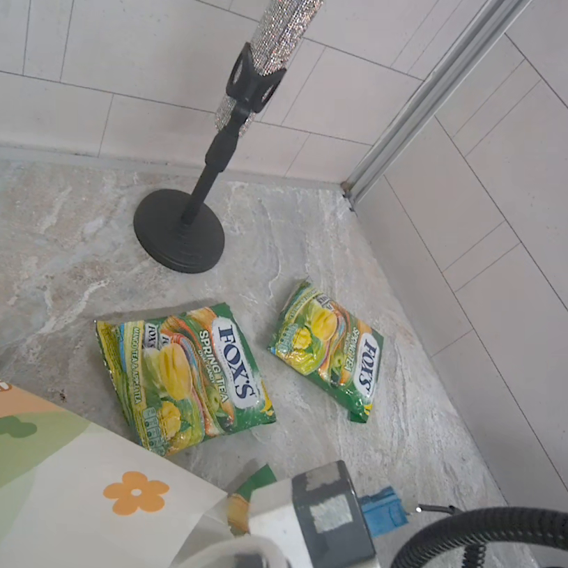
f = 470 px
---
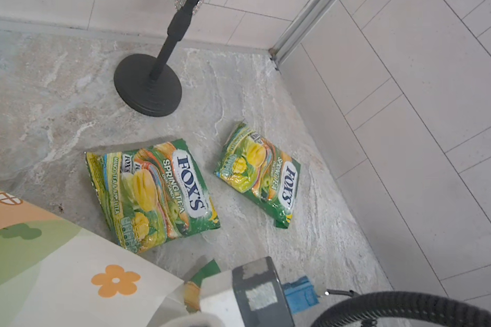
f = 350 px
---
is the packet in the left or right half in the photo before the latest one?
left
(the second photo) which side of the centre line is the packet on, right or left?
left
